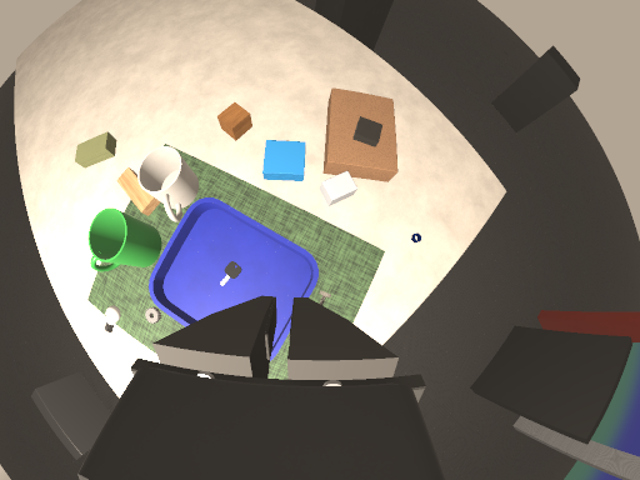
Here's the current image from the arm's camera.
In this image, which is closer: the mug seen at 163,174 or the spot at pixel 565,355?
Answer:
mug seen at 163,174
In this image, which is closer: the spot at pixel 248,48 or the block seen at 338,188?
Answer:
block seen at 338,188
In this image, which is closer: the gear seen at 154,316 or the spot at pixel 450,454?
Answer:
gear seen at 154,316
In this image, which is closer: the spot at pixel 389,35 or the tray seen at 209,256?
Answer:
tray seen at 209,256
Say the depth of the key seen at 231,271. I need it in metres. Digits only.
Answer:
0.408
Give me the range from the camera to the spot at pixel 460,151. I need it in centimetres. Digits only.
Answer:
51.5
